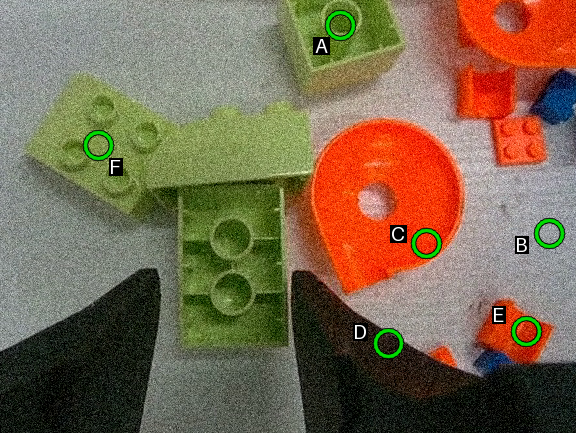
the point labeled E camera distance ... 0.168m.
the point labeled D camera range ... 0.091m.
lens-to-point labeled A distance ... 0.170m.
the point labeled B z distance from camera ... 0.179m.
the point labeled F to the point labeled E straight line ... 0.148m.
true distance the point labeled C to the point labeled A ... 0.076m.
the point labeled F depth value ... 0.154m.
